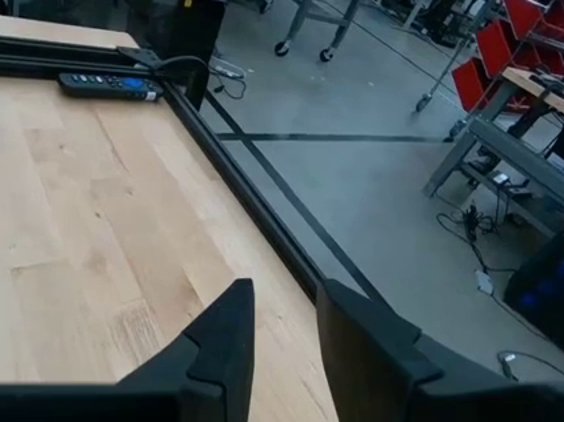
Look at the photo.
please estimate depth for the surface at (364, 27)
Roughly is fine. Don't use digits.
five hundred sixty-four centimetres

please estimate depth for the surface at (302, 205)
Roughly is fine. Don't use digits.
two hundred fourteen centimetres

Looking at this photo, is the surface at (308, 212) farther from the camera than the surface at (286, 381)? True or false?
true

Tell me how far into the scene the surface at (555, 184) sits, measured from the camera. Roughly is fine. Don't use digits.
two hundred thirty-four centimetres

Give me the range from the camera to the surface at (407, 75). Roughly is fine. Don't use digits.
four hundred eighty-eight centimetres

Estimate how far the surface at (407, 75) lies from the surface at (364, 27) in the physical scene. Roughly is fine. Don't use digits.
one hundred nineteen centimetres

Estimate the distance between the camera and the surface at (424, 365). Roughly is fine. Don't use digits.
six centimetres

